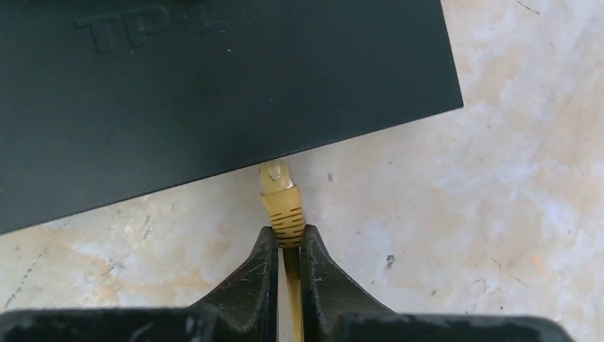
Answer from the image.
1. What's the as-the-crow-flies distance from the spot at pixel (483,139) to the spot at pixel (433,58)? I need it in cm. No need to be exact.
I'd say 5 cm.
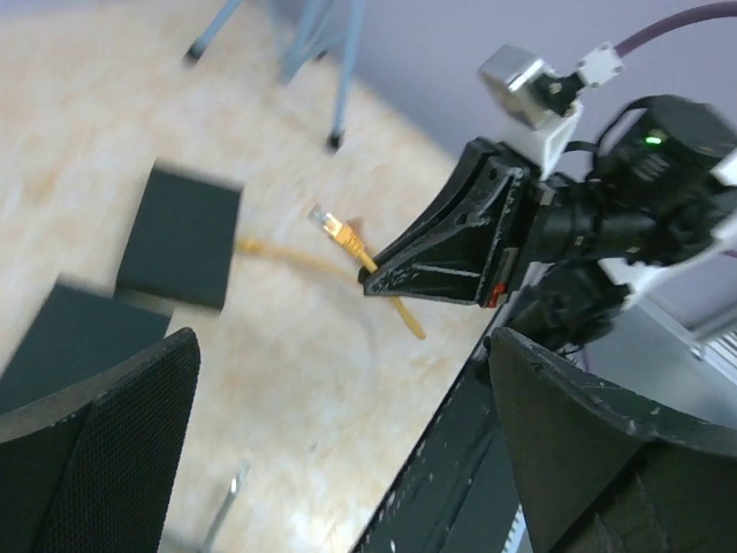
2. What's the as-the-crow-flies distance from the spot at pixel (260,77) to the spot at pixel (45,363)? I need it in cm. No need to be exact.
I'd say 53 cm.
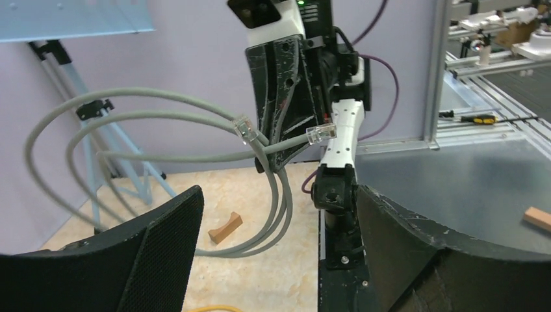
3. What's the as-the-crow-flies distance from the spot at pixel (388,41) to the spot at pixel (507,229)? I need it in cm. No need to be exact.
I'd say 45 cm.
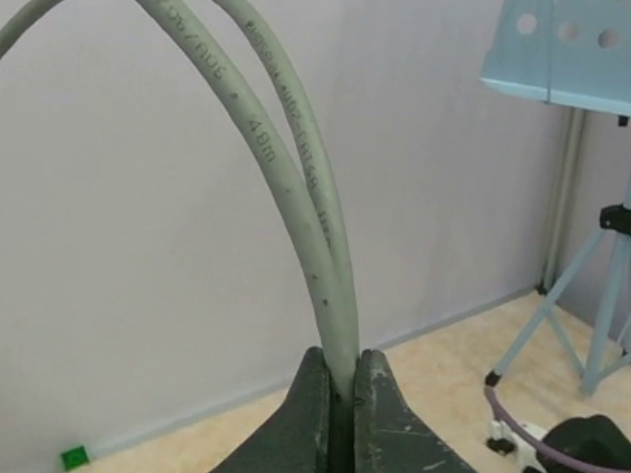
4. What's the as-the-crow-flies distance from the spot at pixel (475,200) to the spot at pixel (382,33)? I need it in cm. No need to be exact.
I'd say 34 cm.
